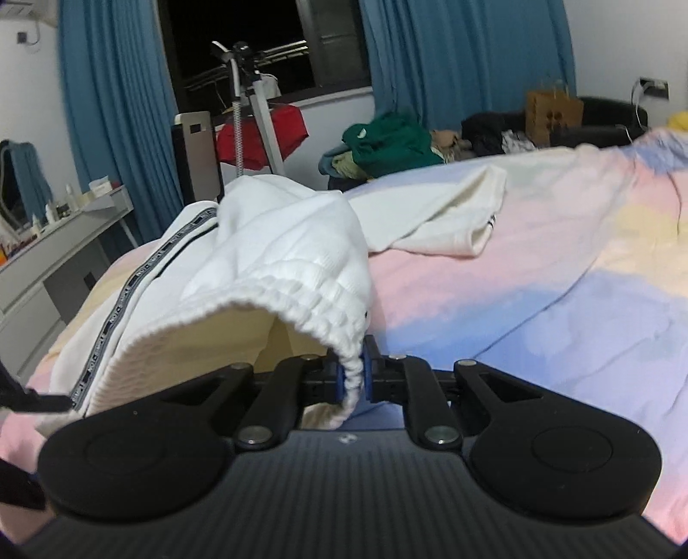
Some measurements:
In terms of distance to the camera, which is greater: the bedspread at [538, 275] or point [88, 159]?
point [88, 159]
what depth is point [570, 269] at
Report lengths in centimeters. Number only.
30.6
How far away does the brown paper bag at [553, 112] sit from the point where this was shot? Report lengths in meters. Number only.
1.267
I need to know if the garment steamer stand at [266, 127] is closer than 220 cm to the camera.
Yes
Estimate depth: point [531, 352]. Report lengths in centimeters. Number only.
23.1
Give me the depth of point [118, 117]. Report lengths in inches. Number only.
51.4
